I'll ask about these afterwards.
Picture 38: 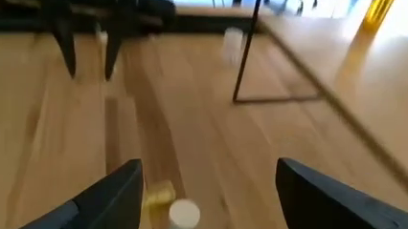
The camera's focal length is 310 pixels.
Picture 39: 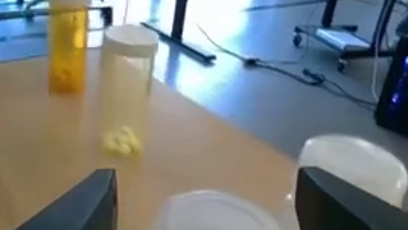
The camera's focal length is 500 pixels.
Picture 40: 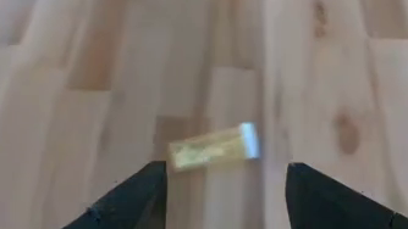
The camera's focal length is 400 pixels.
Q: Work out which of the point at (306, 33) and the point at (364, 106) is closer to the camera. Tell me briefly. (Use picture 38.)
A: The point at (364, 106) is closest.
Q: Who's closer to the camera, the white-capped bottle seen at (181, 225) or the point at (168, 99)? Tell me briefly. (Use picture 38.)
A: The white-capped bottle seen at (181, 225), I think.
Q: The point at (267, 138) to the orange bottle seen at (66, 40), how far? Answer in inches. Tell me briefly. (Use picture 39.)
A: About 84.9 inches apart.
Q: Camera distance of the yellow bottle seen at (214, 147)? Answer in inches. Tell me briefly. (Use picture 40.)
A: About 12.4 inches.
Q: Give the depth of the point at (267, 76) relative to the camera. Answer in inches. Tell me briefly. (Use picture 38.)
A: Depth: 22.7 inches.
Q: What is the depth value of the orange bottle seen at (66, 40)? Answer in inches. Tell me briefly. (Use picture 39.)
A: Its depth is about 11.0 inches.
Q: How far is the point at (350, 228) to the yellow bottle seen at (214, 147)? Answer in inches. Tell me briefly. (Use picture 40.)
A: Close to 9.6 inches.
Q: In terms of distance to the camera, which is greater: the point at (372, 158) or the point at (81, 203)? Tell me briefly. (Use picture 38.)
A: My answer is the point at (372, 158).
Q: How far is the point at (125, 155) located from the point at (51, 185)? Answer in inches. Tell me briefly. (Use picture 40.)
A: 2.4 inches or so.
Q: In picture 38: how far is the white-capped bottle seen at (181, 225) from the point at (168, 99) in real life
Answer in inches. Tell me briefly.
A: Around 10.1 inches.
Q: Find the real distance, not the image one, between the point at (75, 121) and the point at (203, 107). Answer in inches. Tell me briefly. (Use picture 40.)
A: Around 4.2 inches.
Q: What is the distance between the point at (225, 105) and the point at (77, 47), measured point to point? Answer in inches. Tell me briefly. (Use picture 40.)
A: About 5.8 inches apart.
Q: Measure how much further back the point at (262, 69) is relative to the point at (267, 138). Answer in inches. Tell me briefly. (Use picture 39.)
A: Close to 30.6 inches.
